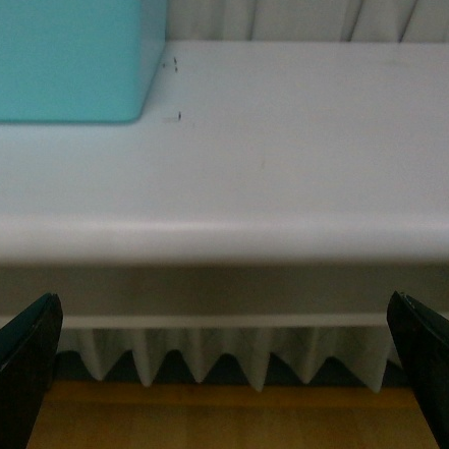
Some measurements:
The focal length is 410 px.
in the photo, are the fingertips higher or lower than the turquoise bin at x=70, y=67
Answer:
lower
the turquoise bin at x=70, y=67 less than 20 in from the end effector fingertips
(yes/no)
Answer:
yes
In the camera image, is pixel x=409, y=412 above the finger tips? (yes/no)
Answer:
no
